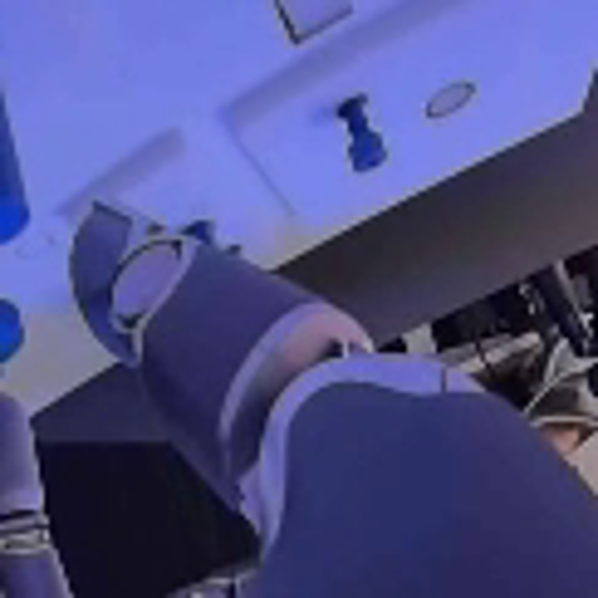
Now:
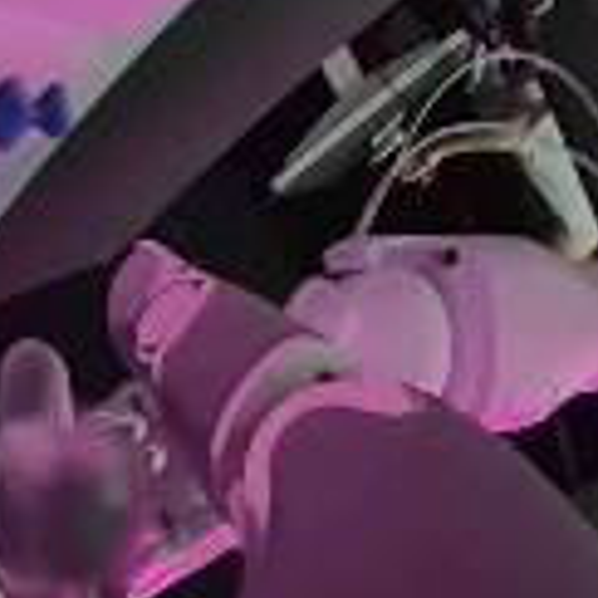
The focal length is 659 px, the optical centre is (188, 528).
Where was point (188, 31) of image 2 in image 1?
[343, 250]
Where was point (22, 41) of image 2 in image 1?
[229, 191]
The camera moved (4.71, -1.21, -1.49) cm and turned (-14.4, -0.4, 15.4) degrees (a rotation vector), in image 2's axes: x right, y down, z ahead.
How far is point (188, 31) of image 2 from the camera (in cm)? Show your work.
Same point in image 1: (343, 250)
Lens distortion: too large to triangulate
Depth by eye ~ 36.6 cm
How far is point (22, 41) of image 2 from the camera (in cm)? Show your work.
Same point in image 1: (229, 191)
Lens distortion: too large to triangulate
Depth by eye ~ 23.2 cm
